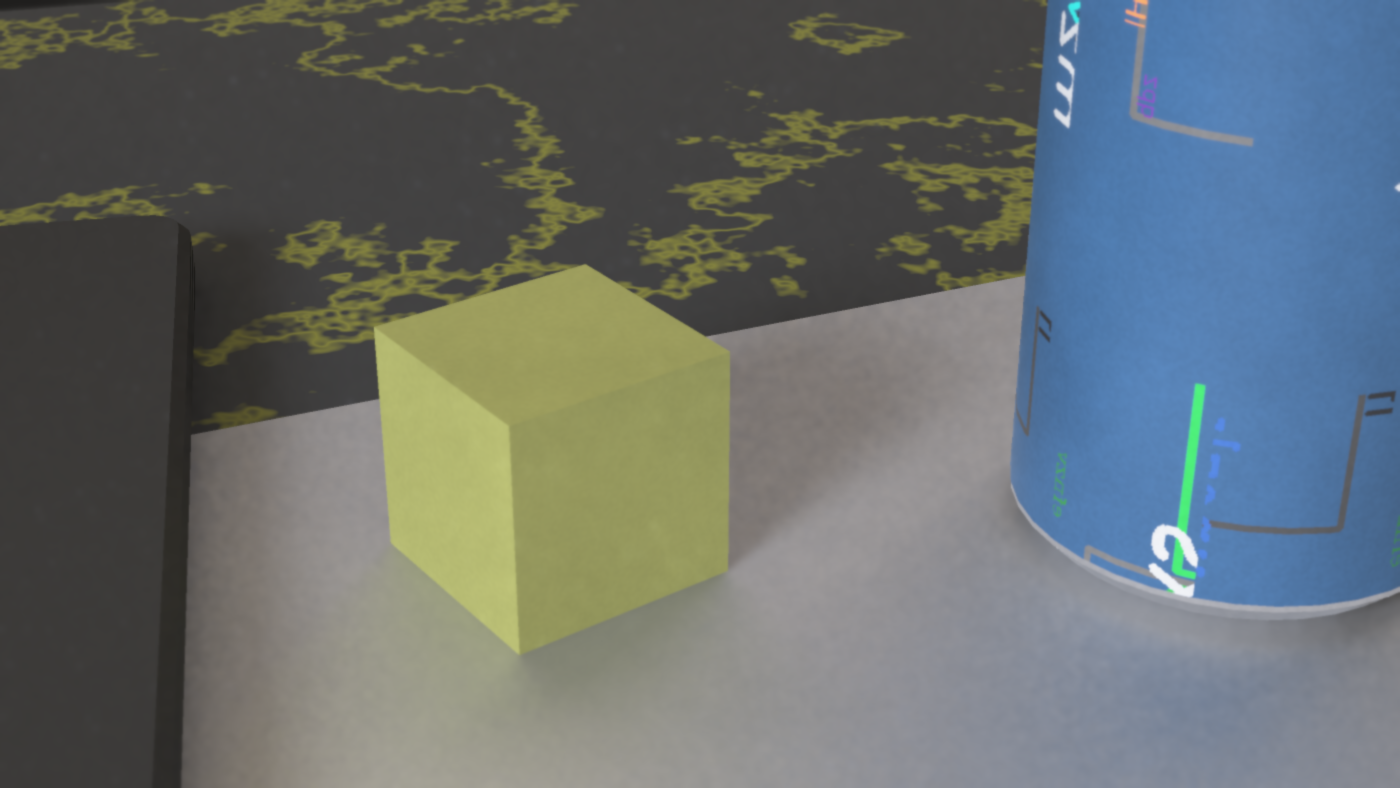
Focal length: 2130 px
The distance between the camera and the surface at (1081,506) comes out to 11.8 inches.
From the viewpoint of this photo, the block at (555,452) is 11.0 inches away.
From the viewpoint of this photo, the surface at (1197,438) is 11.1 inches away.
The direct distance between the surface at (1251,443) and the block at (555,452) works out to 3.6 inches.
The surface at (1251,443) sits 11.1 inches from the camera.
